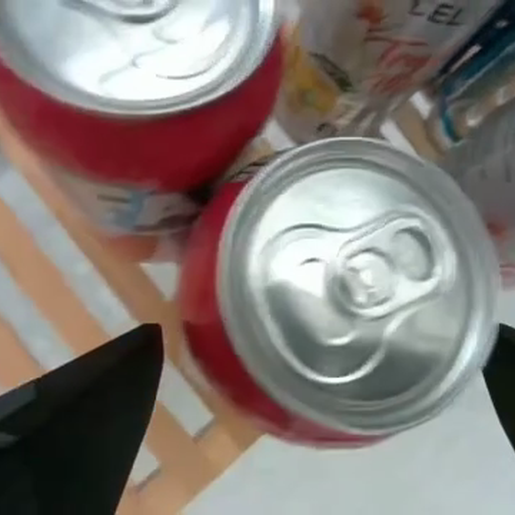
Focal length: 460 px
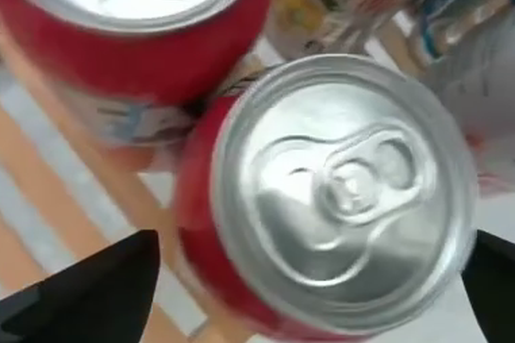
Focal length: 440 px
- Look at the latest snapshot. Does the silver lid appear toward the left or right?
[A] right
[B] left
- [A]
